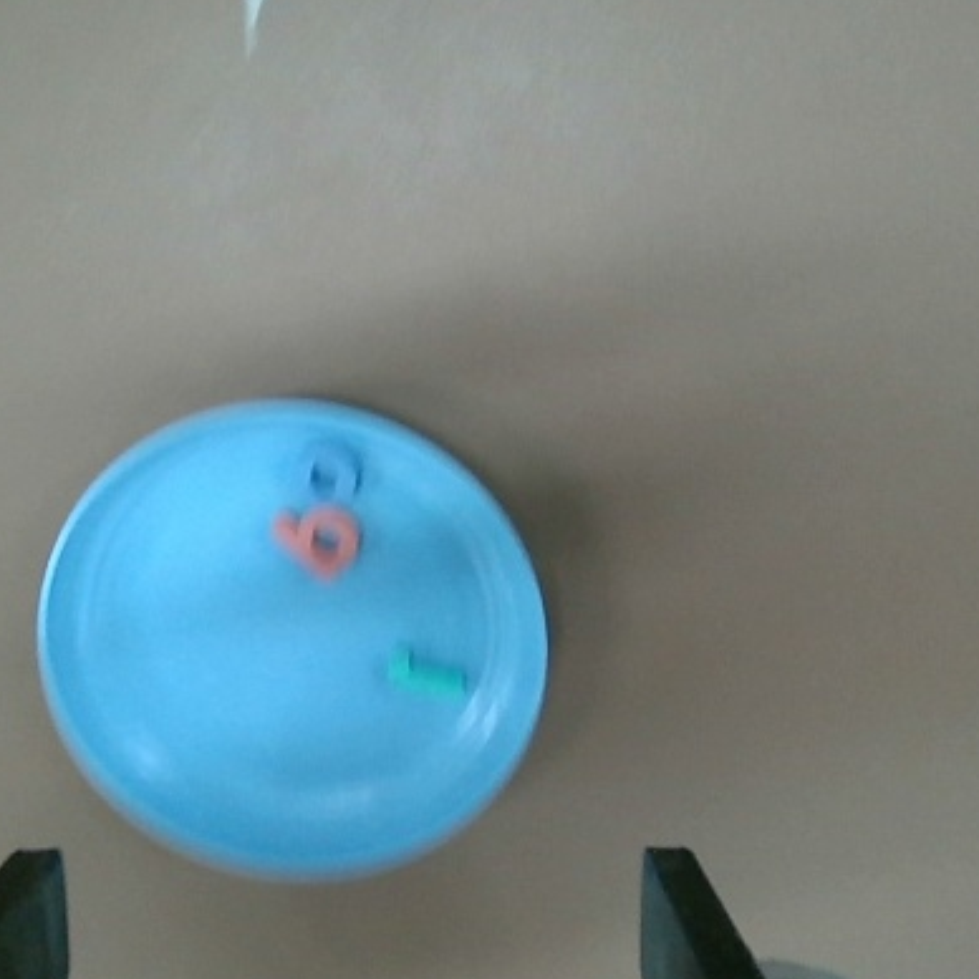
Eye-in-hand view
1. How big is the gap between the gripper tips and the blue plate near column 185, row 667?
Measured from the fingertips, the blue plate near column 185, row 667 is 9.9 inches away.
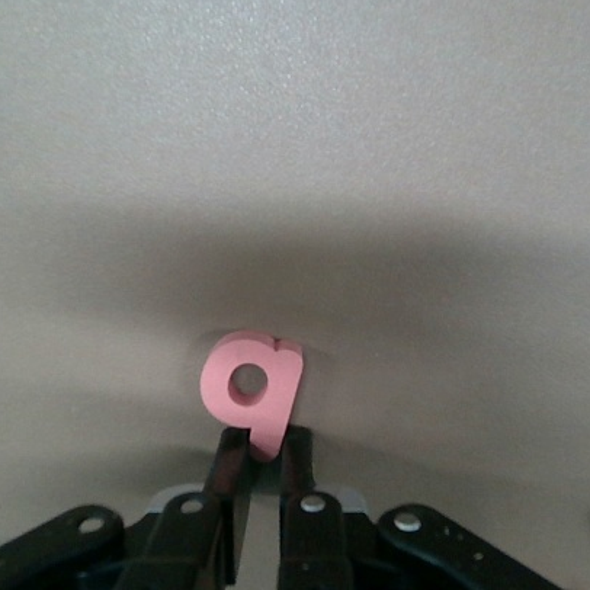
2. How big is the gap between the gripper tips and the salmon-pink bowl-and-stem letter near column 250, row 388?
Measured from the fingertips, the salmon-pink bowl-and-stem letter near column 250, row 388 is 1.1 inches away.
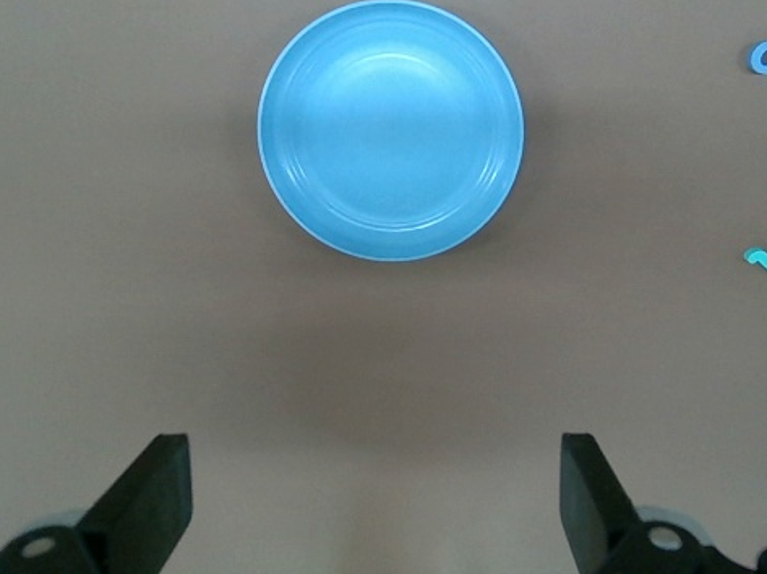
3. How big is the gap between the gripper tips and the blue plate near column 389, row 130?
Measured from the fingertips, the blue plate near column 389, row 130 is 13.6 inches away.
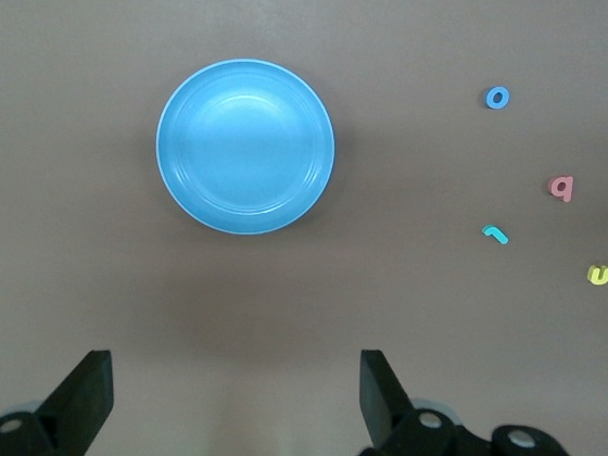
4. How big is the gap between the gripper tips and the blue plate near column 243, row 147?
Measured from the fingertips, the blue plate near column 243, row 147 is 13.6 inches away.
